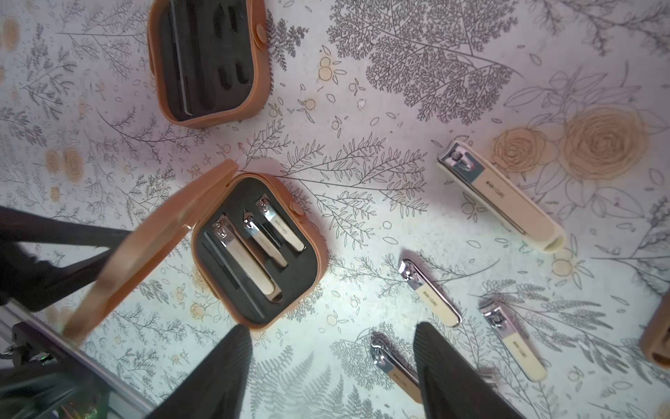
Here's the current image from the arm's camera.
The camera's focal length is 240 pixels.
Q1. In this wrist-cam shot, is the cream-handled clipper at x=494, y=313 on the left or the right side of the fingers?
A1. Right.

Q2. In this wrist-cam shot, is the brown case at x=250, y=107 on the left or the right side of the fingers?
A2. Left.

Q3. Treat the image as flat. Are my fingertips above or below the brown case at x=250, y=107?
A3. Below.

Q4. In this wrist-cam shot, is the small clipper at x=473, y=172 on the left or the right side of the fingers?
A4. Right.

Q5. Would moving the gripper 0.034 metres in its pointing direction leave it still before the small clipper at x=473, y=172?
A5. Yes.

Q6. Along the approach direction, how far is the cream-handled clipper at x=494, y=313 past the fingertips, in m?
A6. About 0.049 metres.

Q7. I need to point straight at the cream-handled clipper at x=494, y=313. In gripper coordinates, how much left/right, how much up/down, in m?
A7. 0.107 metres right, 0.041 metres down.

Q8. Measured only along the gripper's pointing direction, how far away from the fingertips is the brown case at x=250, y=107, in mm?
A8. About 140 millimetres.

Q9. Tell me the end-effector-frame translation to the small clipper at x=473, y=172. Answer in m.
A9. 0.087 metres right, 0.040 metres up, 0.078 metres forward.

